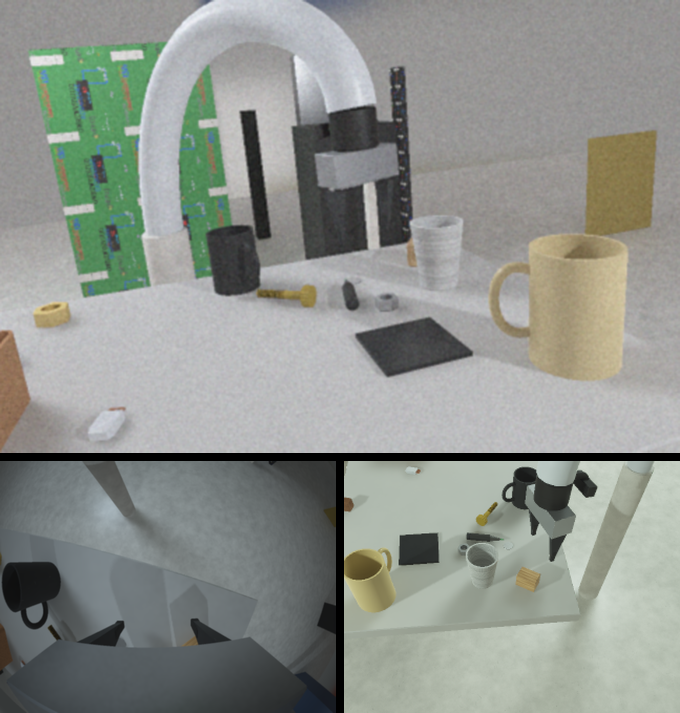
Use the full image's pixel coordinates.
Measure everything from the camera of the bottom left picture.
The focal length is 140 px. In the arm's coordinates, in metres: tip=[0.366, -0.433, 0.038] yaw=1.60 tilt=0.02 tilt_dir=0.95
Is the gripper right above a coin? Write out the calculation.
Coin: pixel (121, 643)
Spot straight below the gripper: (157, 612)
Offset right in the image ≈ -0.063 m
Offset up in the image ≈ -0.051 m
Image right, in the arm's axes = (cos(yaw), sin(yaw)) = (cos(1.60), sin(1.60)) = (-0.029, 1.000)
Image up, in the arm's axes = (-sin(yaw), cos(yaw)) = (-1.000, -0.029)
Move = offset right · image right + offset up · image up = -0.063 · (-0.029, 1.000) + (-0.051) · (-1.000, -0.029) = (0.053, -0.062) m
Target = tip + move = (0.366, -0.433) + (0.053, -0.062) = (0.419, -0.495) m
Distance to move = √(0.053² + (-0.062)²) = 0.082 m
Lined up (within 0.02 m)? 0.082 ≥ 0.02, so no
